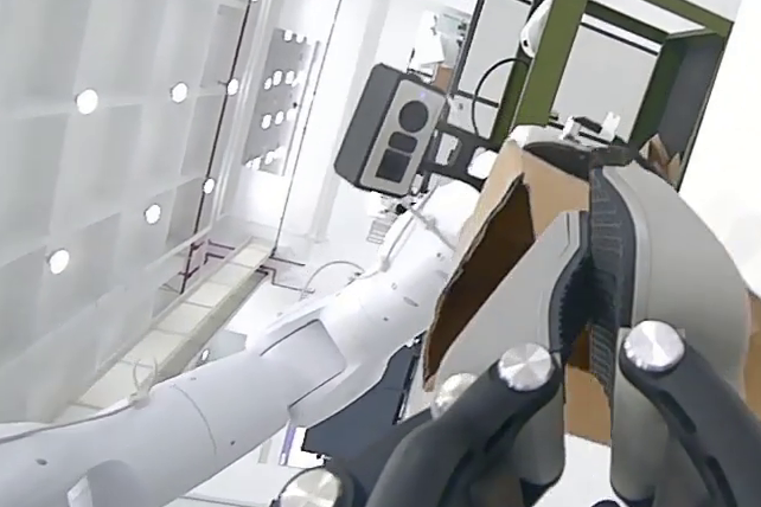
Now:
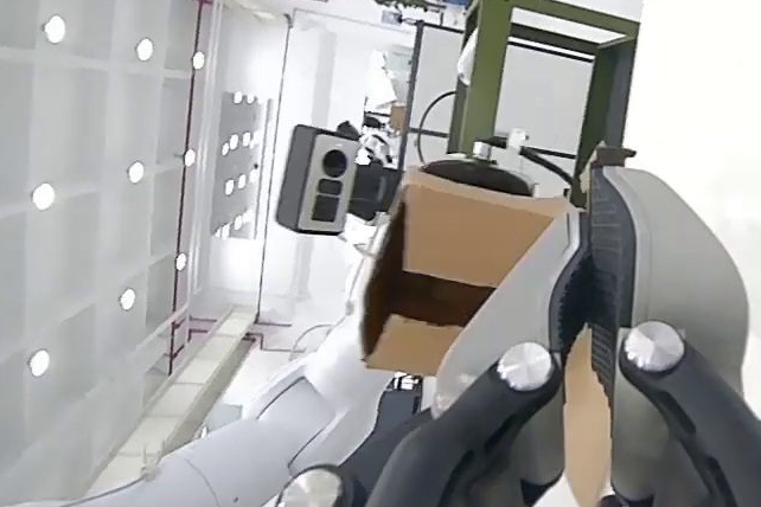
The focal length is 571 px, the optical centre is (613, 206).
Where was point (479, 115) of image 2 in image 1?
[539, 89]
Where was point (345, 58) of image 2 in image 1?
[397, 13]
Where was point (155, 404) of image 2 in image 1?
[164, 319]
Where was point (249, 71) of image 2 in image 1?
[303, 11]
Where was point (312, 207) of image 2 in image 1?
[379, 161]
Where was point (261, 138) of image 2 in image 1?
[304, 78]
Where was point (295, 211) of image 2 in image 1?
[360, 162]
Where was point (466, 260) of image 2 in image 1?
hidden
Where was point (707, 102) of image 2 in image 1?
out of view
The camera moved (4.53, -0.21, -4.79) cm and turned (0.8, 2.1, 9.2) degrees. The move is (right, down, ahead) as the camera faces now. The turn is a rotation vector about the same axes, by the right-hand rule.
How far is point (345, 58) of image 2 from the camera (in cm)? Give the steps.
Same point in image 1: (397, 13)
Lens distortion: small
With the camera's turn undone = (397, 13) rotated by (-0.8, -2.1, -9.2) degrees = (346, 58)
Shift in x = 346 - 345 = 1 px, too small to triangulate
Depth by eye ≈ 573.8 cm
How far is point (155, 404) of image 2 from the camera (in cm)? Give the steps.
Same point in image 1: (164, 319)
Lens distortion: too large to triangulate
Depth by eye ≈ 509.9 cm
